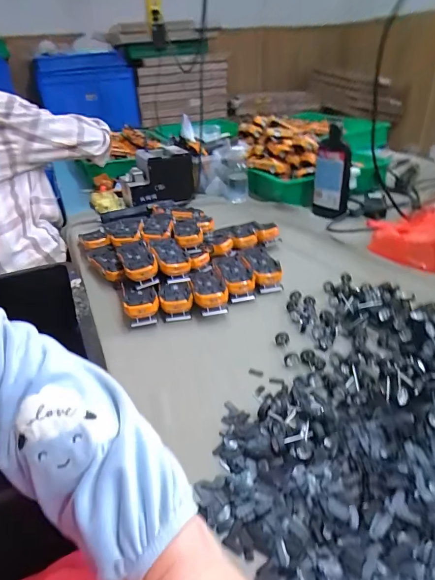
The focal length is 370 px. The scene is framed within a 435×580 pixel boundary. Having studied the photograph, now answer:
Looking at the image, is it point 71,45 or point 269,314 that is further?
point 71,45

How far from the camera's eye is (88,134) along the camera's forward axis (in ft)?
3.274

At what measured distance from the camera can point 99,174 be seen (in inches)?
47.03

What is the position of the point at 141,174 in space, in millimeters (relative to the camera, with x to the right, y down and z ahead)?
(-195, -297, 958)

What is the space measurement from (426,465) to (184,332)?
1.172 ft

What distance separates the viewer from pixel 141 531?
0.768ft

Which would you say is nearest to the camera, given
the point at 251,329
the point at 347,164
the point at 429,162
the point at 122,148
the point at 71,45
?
the point at 251,329

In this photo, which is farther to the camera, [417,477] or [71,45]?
[71,45]

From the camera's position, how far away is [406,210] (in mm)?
869

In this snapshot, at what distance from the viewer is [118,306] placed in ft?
2.063

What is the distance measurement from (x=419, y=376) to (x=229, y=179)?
0.793 metres

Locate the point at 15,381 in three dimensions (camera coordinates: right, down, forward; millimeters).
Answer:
(-146, 66, 268)

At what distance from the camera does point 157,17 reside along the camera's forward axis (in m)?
1.212

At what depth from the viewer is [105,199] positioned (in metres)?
1.039

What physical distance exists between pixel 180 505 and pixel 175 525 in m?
0.012

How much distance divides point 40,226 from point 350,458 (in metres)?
0.865

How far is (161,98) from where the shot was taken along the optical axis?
7.390ft

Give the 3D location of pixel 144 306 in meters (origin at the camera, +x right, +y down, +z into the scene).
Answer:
(-0.110, 0.024, 0.562)

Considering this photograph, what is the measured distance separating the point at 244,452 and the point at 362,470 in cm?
11.5

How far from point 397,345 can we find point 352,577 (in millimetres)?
288

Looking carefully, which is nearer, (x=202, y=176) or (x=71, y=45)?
(x=202, y=176)

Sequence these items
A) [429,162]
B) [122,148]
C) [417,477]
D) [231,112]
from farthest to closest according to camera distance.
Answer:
[231,112], [122,148], [429,162], [417,477]

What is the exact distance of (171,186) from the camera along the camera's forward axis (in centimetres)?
102.8
